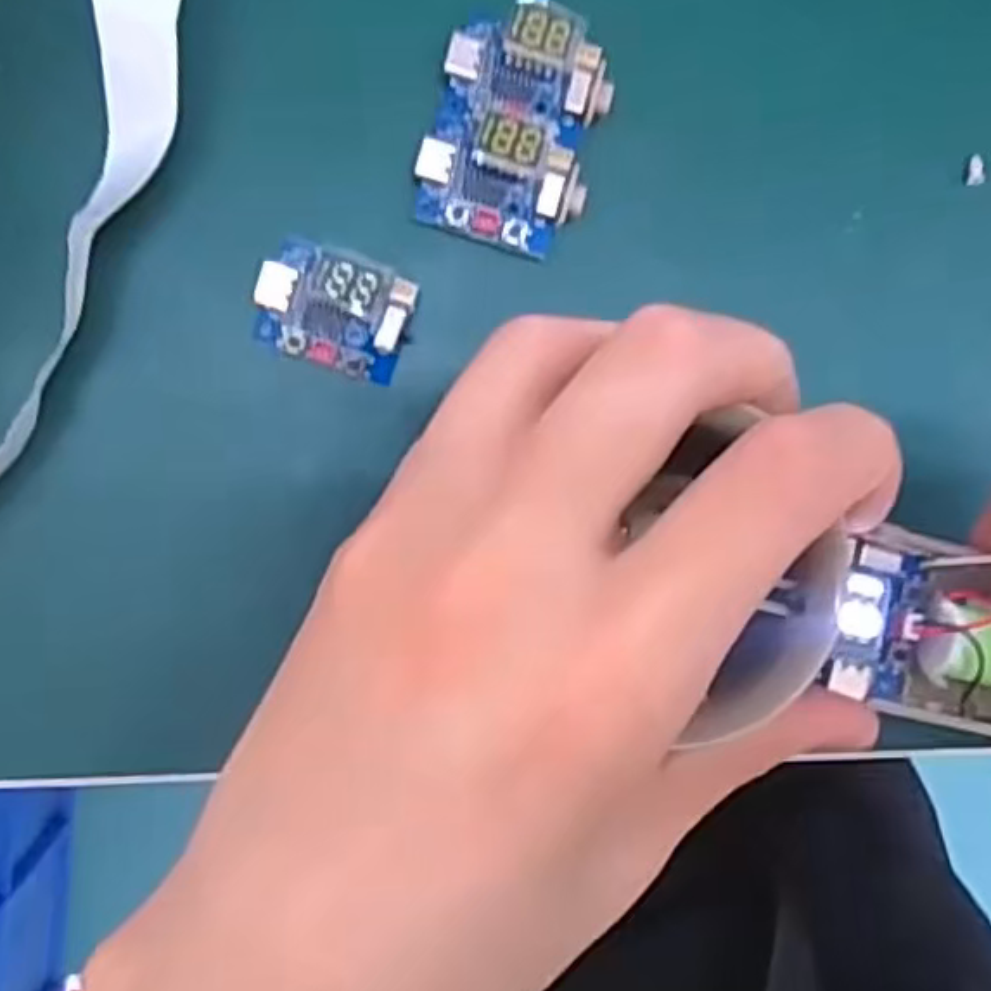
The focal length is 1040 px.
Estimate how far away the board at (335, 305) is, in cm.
20.4
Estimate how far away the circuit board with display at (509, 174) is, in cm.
20.8
